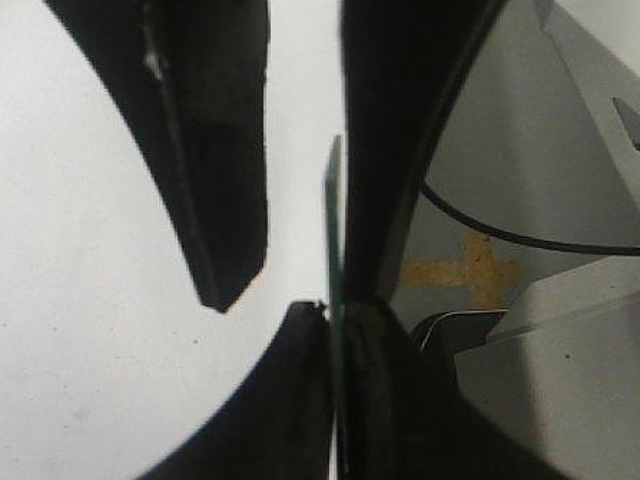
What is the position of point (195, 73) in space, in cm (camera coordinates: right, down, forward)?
(-2.1, -2.8, 11.6)

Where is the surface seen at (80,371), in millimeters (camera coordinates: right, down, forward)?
(-91, 50, 274)

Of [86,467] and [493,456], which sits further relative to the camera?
[86,467]

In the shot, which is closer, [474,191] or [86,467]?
[86,467]

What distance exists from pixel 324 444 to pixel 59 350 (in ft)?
0.704

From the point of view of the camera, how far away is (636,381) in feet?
1.818

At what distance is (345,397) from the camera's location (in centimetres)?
10.9

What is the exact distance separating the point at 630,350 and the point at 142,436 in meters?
0.436

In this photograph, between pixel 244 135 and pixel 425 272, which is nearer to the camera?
pixel 244 135

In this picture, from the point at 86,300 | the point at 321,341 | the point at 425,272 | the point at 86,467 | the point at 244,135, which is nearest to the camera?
the point at 321,341

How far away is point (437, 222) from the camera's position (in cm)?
113.8

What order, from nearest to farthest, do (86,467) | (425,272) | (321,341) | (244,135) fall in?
1. (321,341)
2. (244,135)
3. (86,467)
4. (425,272)

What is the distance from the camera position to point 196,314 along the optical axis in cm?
28.4

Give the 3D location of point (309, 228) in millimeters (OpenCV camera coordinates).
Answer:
(-4, -5, 301)

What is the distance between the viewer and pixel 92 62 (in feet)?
0.382

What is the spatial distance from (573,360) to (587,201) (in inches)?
23.51

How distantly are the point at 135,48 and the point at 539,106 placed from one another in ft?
3.974

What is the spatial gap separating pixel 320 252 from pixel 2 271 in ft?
0.421

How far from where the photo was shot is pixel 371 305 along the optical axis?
121 mm

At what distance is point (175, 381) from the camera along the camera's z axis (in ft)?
0.897

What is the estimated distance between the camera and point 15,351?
0.277 m

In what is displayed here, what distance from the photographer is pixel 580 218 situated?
1.146 meters

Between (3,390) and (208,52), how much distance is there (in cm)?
20.3
